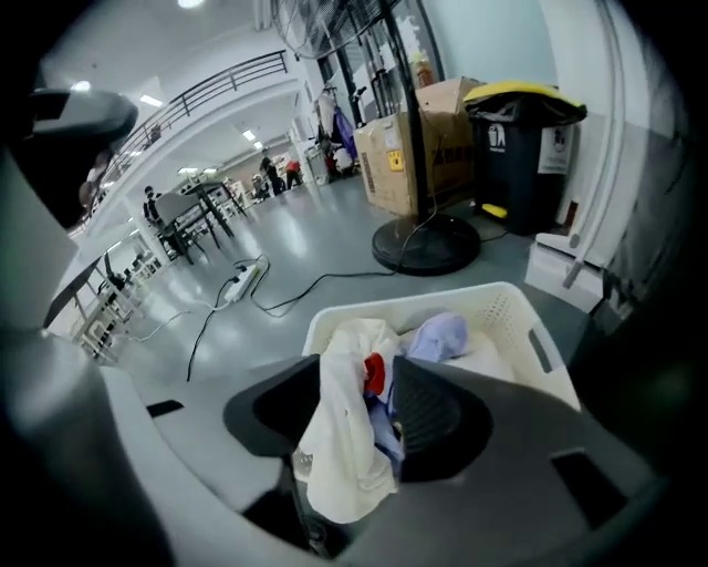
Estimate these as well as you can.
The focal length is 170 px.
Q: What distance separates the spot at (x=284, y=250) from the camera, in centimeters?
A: approximately 90.7 cm
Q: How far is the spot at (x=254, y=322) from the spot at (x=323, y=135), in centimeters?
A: approximately 322.5 cm
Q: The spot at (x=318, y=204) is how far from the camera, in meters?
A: approximately 1.580 m
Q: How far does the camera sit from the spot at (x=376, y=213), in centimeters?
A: approximately 98.2 cm
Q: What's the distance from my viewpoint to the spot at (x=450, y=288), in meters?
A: approximately 0.440 m
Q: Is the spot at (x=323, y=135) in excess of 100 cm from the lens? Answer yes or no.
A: yes
